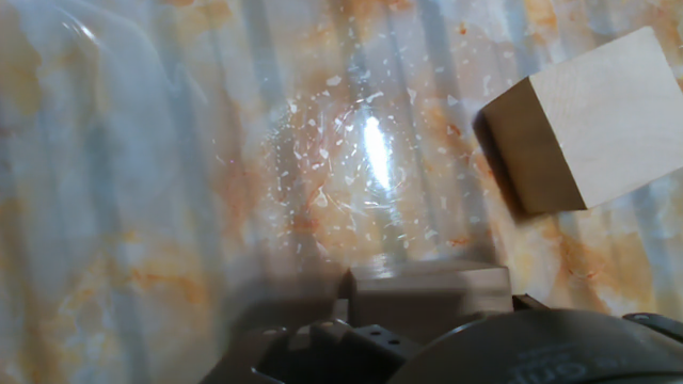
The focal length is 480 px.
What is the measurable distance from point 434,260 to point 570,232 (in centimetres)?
7.3

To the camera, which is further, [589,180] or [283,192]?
[283,192]

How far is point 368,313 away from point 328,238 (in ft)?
0.23

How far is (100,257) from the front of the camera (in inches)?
9.30

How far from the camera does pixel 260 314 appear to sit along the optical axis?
9.43 inches

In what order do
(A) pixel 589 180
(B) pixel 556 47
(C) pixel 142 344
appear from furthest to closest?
1. (B) pixel 556 47
2. (C) pixel 142 344
3. (A) pixel 589 180

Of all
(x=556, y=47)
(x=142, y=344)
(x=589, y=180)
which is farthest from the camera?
(x=556, y=47)

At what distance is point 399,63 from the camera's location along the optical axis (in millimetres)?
253

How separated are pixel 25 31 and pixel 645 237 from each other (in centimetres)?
33.4

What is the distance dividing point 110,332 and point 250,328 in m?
0.07

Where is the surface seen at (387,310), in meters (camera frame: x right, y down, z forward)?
(0.015, 0.044, 0.181)

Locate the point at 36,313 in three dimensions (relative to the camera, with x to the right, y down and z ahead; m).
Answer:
(-0.150, 0.057, 0.232)

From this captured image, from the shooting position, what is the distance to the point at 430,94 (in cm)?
25.3

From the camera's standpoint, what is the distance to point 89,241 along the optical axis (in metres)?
0.24

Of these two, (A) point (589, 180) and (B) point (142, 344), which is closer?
(A) point (589, 180)

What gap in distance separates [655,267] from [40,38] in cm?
33.6

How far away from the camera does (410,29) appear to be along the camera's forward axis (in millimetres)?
254

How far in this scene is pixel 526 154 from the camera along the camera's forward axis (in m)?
0.22

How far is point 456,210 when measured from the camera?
250 mm

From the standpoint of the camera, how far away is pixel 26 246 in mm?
234

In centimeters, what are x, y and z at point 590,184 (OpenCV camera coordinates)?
(9.6, -0.4, 19.3)

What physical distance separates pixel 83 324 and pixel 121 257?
1.42 inches

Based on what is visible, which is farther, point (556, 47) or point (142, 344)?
point (556, 47)
